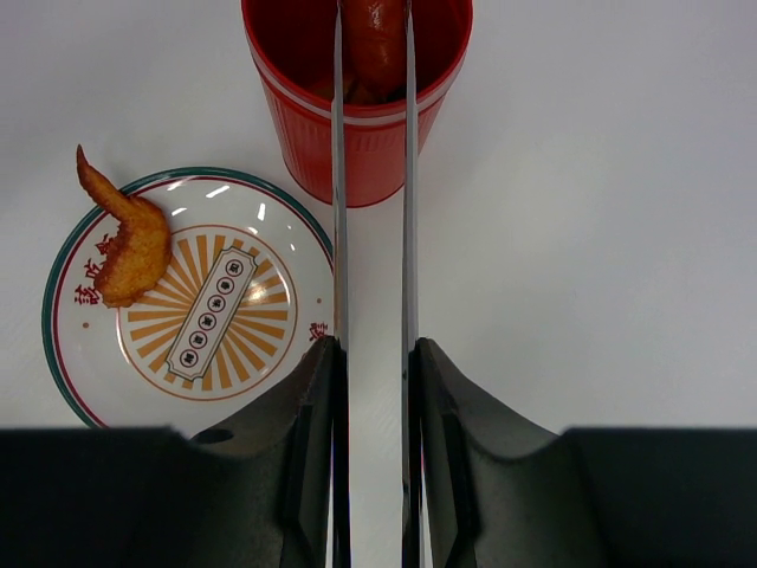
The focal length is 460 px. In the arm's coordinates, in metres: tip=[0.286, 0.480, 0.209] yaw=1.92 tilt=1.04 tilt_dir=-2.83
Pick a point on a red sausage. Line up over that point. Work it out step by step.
Red sausage: pixel (374, 23)
Where the gripper would land: (362, 359)
Offset right in the image ≈ 0.001 m
Offset up in the image ≈ 0.136 m
Image right, in the arm's axes = (cos(yaw), sin(yaw)) = (cos(1.92), sin(1.92)) = (-0.342, 0.940)
Image up, in the arm's axes = (-sin(yaw), cos(yaw)) = (-0.940, -0.342)
Move = offset right × image right + offset up × image up = 0.001 × (-0.342, 0.940) + 0.136 × (-0.940, -0.342) = (-0.128, -0.046) m
Target = tip + move = (0.286, 0.480) + (-0.128, -0.046) = (0.158, 0.434) m
Length of the move = √((-0.128)² + (-0.046)²) = 0.136 m
Lined up already (within 0.02 m)? 0.136 ≥ 0.02, so no
